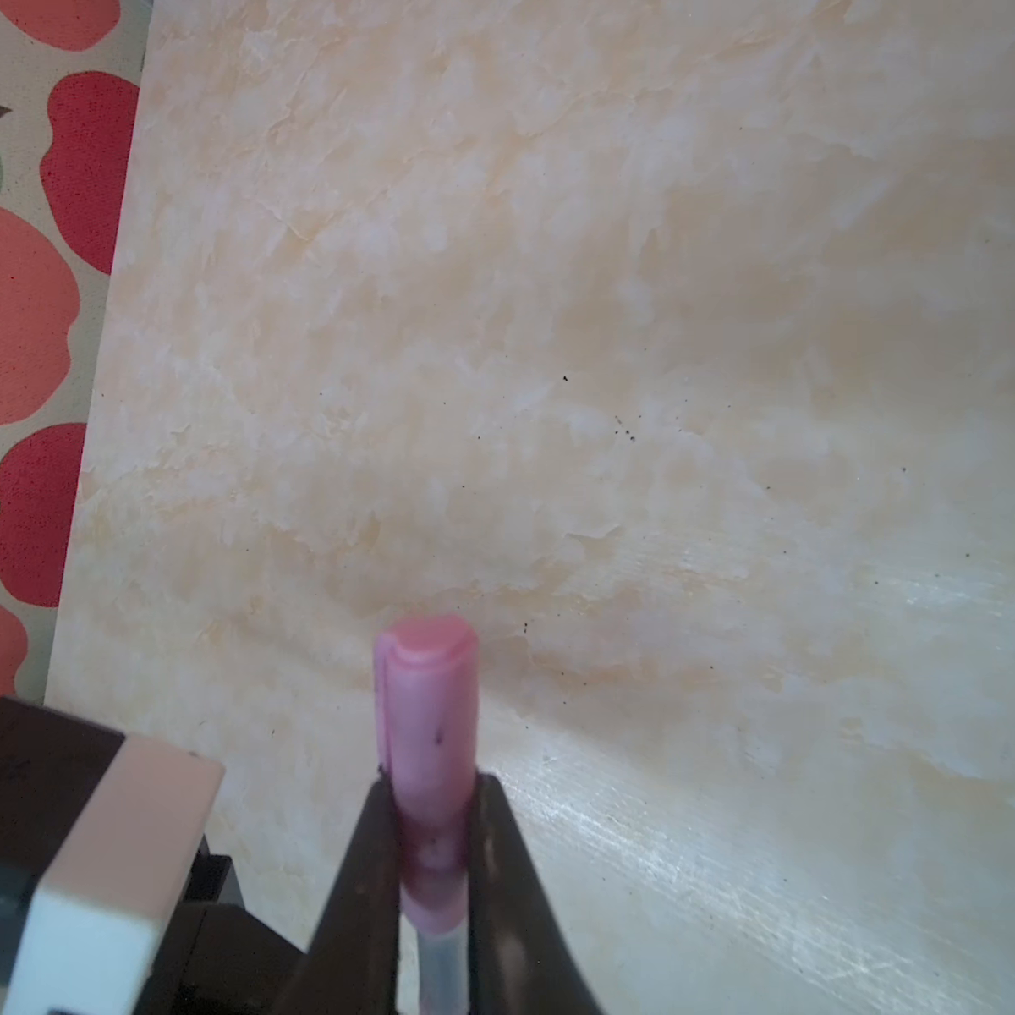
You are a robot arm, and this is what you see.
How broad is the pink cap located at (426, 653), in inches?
0.5in
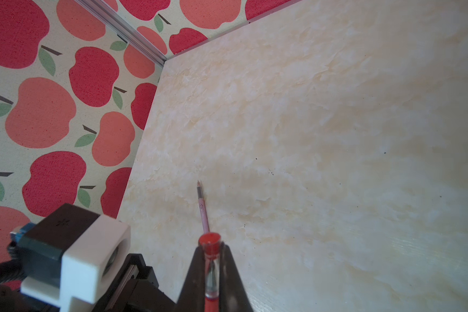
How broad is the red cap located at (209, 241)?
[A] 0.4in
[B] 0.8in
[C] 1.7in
[A]
